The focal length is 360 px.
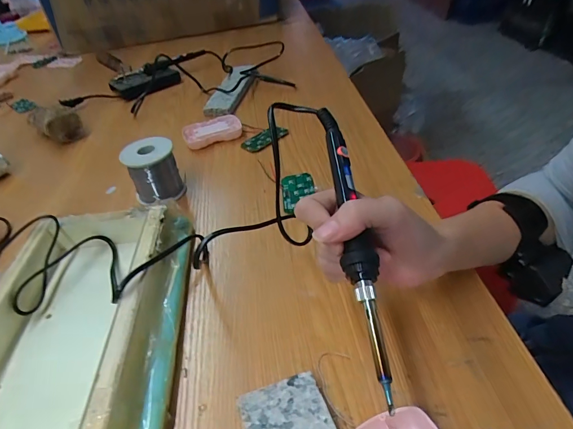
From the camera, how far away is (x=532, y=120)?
1918 millimetres

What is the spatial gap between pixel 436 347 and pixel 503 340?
0.163ft

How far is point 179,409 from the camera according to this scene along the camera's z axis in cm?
24.9

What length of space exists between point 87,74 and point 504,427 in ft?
3.293

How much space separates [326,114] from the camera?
28.6 centimetres

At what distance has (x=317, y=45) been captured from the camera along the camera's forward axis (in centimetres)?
108.9

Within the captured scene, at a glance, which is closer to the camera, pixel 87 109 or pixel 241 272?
pixel 241 272

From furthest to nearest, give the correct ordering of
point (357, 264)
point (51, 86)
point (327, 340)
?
point (51, 86)
point (327, 340)
point (357, 264)

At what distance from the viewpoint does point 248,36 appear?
1.128m

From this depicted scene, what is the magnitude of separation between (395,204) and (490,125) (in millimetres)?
2016

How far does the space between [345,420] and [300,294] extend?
0.352 ft

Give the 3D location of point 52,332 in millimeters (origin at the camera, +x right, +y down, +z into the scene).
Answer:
(-201, 101, 290)

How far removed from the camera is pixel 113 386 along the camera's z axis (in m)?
0.222

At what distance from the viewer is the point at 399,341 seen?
276mm

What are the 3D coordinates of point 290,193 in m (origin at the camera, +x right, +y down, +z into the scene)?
(0.004, -0.024, 0.426)

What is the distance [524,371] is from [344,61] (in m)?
0.995

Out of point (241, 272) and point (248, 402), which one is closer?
point (248, 402)

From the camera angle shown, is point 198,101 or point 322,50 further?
point 322,50

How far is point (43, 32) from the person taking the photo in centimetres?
113.8

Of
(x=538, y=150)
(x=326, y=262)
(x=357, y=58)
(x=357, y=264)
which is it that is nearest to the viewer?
(x=357, y=264)

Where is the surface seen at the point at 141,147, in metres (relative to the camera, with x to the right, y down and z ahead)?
(-0.175, -0.081, 0.415)

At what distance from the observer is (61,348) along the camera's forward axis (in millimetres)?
280

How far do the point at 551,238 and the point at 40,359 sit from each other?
46.5 cm
